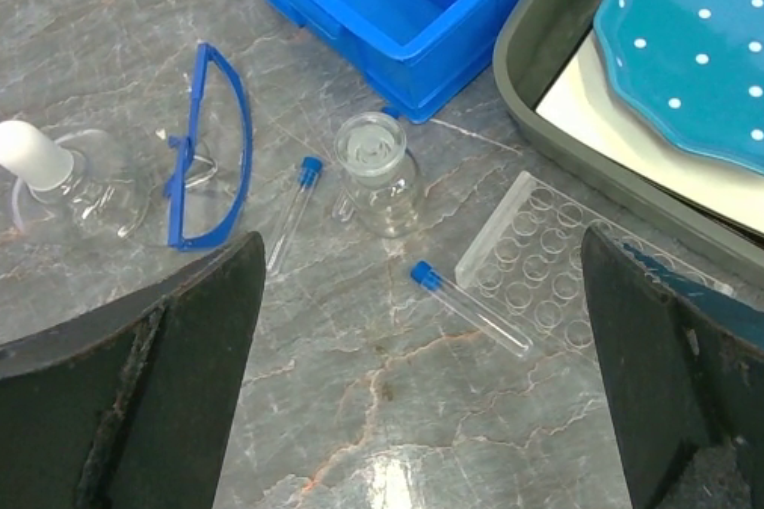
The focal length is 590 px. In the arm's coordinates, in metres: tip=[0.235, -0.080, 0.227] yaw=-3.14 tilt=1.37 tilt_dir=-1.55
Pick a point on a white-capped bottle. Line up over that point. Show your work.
White-capped bottle: pixel (52, 177)
Going straight down, the gripper lands at: (464, 381)
Offset right in the image ≈ -0.237 m
Offset up in the image ≈ 0.107 m
Image right, in the arm's axes = (cos(yaw), sin(yaw)) = (cos(-3.14), sin(-3.14)) = (-1.000, -0.002)
Image up, in the arm's axes = (-sin(yaw), cos(yaw)) = (0.002, -1.000)
Move = offset right × image right + offset up × image up = -0.237 × (-1.000, -0.002) + 0.107 × (0.002, -1.000) = (0.237, -0.107) m
New position = tip + move = (0.235, -0.080) + (0.237, -0.107) = (0.472, -0.187) m
Length of the move = √(0.237² + (-0.107)²) = 0.260 m
Lined up before moving (within 0.02 m)? 0.260 ≥ 0.02, so no
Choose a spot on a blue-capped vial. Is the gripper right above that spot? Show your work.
Blue-capped vial: pixel (465, 305)
Going straight down, the gripper lands at: (464, 381)
Offset right in the image ≈ 0.002 m
Offset up in the image ≈ 0.043 m
Image right, in the arm's axes = (cos(yaw), sin(yaw)) = (cos(-3.14), sin(-3.14)) = (-1.000, -0.002)
Image up, in the arm's axes = (-sin(yaw), cos(yaw)) = (0.002, -1.000)
Move = offset right × image right + offset up × image up = 0.002 × (-1.000, -0.002) + 0.043 × (0.002, -1.000) = (-0.002, -0.043) m
New position = tip + move = (0.235, -0.080) + (-0.002, -0.043) = (0.233, -0.123) m
Length of the move = √((-0.002)² + (-0.043)²) = 0.043 m
Lined up (within 0.02 m)? 0.043 ≥ 0.02, so no
